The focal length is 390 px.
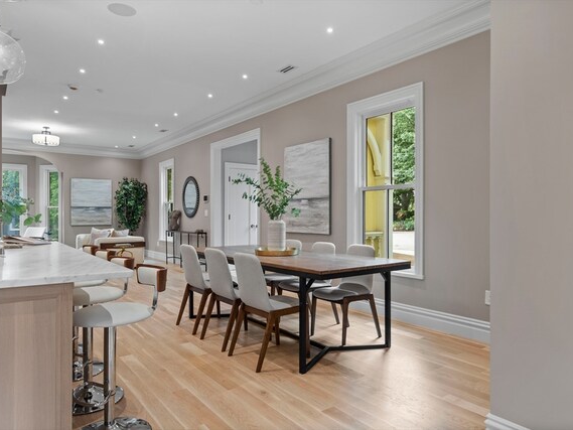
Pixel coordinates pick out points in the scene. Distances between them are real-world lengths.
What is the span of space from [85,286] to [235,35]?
8.98 feet

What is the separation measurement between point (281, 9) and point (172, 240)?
22.1 feet

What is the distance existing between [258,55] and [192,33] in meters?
0.83

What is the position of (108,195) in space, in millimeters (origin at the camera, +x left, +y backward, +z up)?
(4708, -10343, 506)

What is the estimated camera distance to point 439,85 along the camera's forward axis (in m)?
3.63

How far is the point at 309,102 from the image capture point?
16.9ft

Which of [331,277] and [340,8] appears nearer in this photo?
[331,277]

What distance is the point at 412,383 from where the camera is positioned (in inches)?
98.4

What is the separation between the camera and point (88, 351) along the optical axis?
2318 millimetres

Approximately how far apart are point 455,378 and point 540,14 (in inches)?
84.4

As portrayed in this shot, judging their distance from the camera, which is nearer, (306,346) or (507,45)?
(507,45)

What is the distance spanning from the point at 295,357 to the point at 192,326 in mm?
1318

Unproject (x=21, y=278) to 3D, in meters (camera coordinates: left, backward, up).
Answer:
(0.98, -1.45, -0.24)

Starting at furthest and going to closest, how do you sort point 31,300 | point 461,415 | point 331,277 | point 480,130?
point 480,130 > point 331,277 > point 461,415 > point 31,300

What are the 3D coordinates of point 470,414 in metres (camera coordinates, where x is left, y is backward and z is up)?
(-1.00, -2.09, -1.08)

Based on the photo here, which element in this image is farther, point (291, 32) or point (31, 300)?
point (291, 32)

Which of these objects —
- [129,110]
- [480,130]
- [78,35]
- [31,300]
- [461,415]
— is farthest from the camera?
[129,110]

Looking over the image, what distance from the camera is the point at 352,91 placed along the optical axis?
452 cm

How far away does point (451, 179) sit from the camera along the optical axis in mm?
3543

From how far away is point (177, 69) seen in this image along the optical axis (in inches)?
192

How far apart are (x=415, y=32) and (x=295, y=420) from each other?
349cm

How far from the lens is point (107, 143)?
9.67 m

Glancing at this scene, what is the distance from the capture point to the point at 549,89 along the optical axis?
1.60 metres
